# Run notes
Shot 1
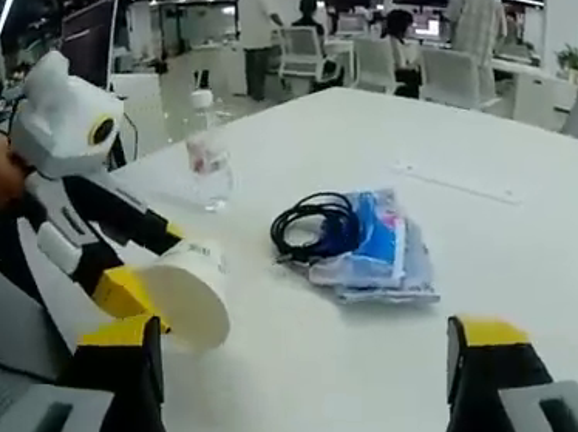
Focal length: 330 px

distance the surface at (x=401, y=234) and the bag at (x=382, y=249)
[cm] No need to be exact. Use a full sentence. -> The segment joining the surface at (x=401, y=234) and the bag at (x=382, y=249) has a length of 4 cm.
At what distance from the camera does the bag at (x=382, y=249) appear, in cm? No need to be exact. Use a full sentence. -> Along the camera's viewing axis, the bag at (x=382, y=249) is 34 cm out.
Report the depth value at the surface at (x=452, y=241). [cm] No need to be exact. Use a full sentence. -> The camera is separated from the surface at (x=452, y=241) by 40 cm.
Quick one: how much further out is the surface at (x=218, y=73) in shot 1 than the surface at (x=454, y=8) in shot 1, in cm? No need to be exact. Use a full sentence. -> The additional distance from the camera to the surface at (x=218, y=73) in shot 1, beyond the surface at (x=454, y=8) in shot 1, is 259 cm.
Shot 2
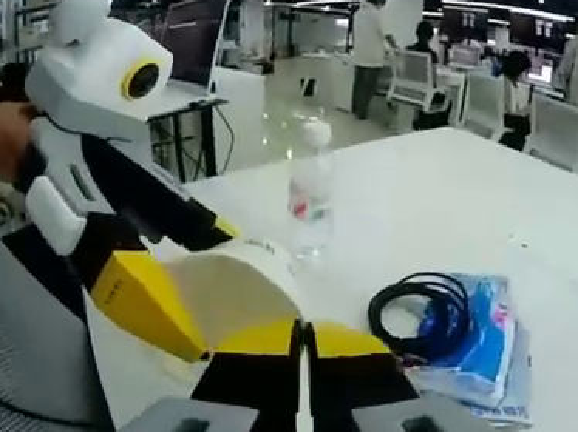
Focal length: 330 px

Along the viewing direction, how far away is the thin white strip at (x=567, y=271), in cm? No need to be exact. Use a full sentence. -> By my estimate, the thin white strip at (x=567, y=271) is 38 cm from the camera.
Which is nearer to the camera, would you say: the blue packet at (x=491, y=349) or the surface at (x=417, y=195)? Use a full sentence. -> Comparing the blue packet at (x=491, y=349) and the surface at (x=417, y=195), the smaller distance from the camera belongs to the blue packet at (x=491, y=349).
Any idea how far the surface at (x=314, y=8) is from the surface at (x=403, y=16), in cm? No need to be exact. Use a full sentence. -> The estimated distance from the surface at (x=403, y=16) to the surface at (x=314, y=8) is 164 cm.
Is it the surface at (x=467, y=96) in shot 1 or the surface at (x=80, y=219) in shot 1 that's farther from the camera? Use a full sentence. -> Measured from the camera, the farther of the surface at (x=467, y=96) in shot 1 and the surface at (x=80, y=219) in shot 1 is the surface at (x=467, y=96) in shot 1.
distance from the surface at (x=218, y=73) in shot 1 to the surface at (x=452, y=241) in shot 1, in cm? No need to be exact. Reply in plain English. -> Straight-line distance, the surface at (x=218, y=73) in shot 1 to the surface at (x=452, y=241) in shot 1: 497 cm.
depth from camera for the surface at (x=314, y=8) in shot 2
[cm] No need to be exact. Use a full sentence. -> In camera coordinates, the surface at (x=314, y=8) in shot 2 has a depth of 505 cm.
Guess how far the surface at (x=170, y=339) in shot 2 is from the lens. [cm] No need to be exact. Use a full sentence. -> From where the picture was taken, the surface at (x=170, y=339) in shot 2 is about 11 cm away.
